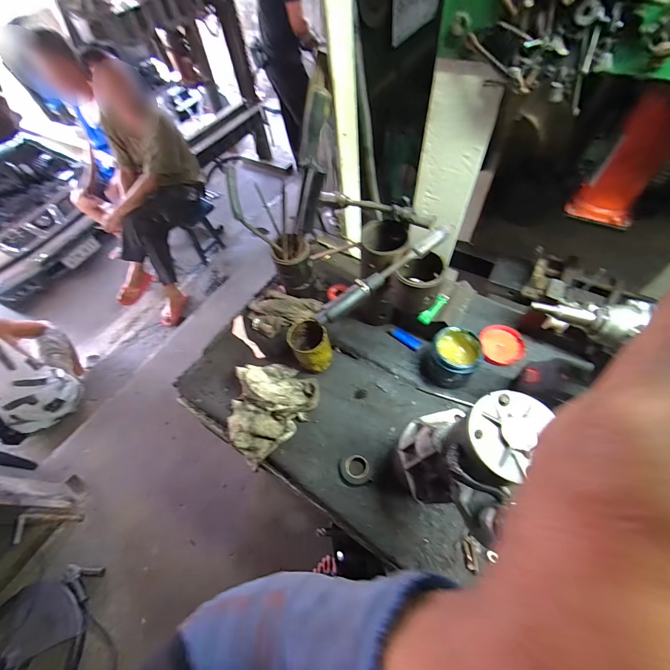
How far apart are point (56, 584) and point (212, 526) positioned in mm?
622

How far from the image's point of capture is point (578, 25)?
426 millimetres

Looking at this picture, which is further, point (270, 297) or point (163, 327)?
point (163, 327)

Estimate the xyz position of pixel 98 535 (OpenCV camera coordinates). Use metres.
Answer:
(-1.033, 0.877, 1.360)

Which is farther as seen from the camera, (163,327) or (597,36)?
(163,327)

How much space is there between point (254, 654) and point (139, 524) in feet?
5.189

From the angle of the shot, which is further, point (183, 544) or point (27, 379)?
point (27, 379)

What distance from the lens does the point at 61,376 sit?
6.051ft

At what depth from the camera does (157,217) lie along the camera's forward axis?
6.256ft

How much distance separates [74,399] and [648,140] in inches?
103.67

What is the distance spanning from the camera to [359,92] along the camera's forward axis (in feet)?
1.735

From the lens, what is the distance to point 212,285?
2410mm

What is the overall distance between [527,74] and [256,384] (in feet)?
2.268

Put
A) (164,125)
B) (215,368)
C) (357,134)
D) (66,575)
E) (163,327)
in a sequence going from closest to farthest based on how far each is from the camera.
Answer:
(357,134)
(215,368)
(66,575)
(164,125)
(163,327)

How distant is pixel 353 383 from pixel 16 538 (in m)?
1.423

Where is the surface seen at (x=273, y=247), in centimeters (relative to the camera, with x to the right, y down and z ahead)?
(-12.8, -18.3, 64.8)

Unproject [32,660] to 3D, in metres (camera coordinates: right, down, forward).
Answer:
(-1.095, 1.179, 1.128)

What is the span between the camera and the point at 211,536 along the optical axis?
1317 mm

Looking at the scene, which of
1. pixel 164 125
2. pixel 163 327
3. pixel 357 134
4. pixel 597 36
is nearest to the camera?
pixel 597 36

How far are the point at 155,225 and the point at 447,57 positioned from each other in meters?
1.904

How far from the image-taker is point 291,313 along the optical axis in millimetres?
730

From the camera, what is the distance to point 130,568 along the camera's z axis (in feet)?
4.164

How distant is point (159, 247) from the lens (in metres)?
2.027
